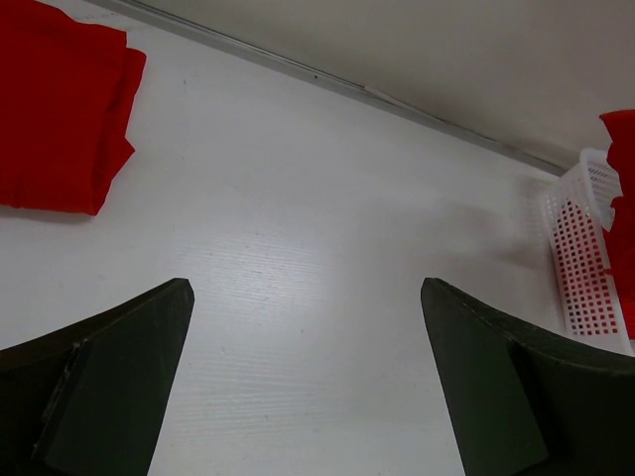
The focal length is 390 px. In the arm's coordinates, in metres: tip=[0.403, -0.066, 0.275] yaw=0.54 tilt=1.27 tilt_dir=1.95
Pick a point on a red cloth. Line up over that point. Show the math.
Red cloth: pixel (71, 74)
Spot straight below the gripper: (191, 343)
Offset right in the image ≈ -0.139 m
Offset up in the image ≈ 0.237 m
Image right, in the arm's axes = (cos(yaw), sin(yaw)) = (cos(0.54), sin(0.54)) = (0.858, 0.514)
Image up, in the arm's axes = (-sin(yaw), cos(yaw)) = (-0.514, 0.858)
Move = offset right × image right + offset up × image up = -0.139 × (0.858, 0.514) + 0.237 × (-0.514, 0.858) = (-0.241, 0.132) m
Goal = tip + move = (0.403, -0.066) + (-0.241, 0.132) = (0.162, 0.066) m
Length of the move = √((-0.241)² + 0.132²) = 0.275 m
Lined up to begin with (within 0.02 m)? 0.275 ≥ 0.02, so no
